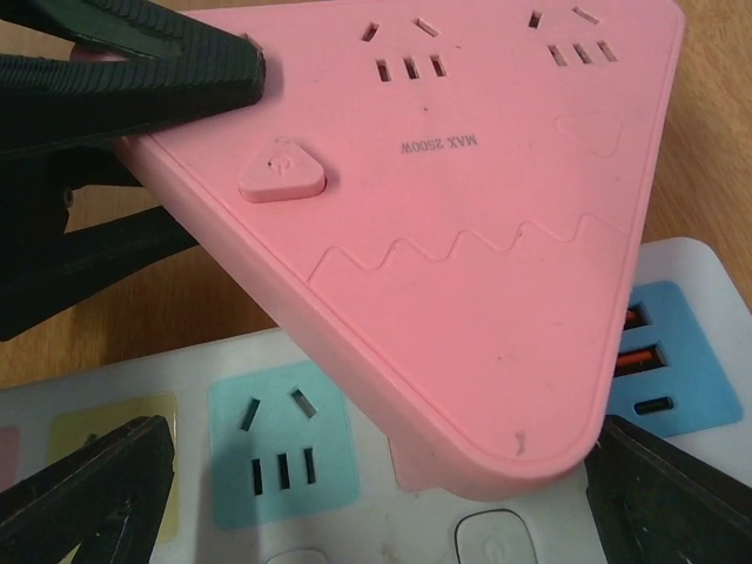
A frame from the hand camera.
How wide does the socket at pixel [283, 455] measure?
Answer: 3 centimetres
From the camera, how far is the socket at pixel [283, 455]?
Answer: 11 centimetres
